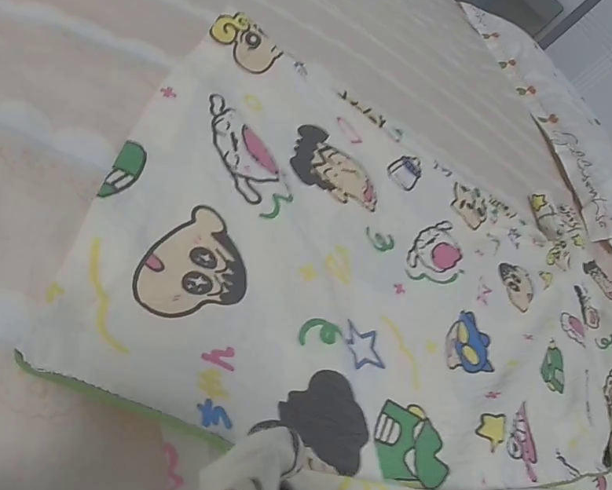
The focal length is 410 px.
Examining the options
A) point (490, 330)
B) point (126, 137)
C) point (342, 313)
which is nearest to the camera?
point (126, 137)

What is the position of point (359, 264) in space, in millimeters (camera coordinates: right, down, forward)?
(27, 10, 207)

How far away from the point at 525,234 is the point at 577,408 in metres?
0.160

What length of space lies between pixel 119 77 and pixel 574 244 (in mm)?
500

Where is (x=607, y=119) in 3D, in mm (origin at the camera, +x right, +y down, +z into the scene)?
(849, -352, 994)

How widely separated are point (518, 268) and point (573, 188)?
0.468 m

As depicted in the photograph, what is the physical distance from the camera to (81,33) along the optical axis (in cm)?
17.5

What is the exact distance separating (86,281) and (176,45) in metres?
0.157

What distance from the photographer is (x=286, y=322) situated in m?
0.157

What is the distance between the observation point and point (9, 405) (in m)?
0.089

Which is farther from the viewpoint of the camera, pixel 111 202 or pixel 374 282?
pixel 374 282

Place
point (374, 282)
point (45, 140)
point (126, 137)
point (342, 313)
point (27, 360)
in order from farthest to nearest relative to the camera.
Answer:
point (374, 282)
point (342, 313)
point (126, 137)
point (45, 140)
point (27, 360)

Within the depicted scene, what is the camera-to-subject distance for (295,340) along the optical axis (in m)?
0.153

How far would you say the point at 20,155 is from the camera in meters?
0.126

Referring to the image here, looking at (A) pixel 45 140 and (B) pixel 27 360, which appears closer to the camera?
(B) pixel 27 360

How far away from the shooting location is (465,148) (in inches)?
15.96

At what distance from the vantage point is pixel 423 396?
7.37 inches

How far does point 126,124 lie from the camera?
0.535 ft

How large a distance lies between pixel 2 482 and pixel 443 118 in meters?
0.447

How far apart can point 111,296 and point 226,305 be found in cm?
4.2

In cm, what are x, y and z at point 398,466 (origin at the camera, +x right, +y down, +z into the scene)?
(4.1, 9.2, 15.7)

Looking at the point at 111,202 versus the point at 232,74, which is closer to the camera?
the point at 111,202

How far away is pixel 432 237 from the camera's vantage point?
0.866ft
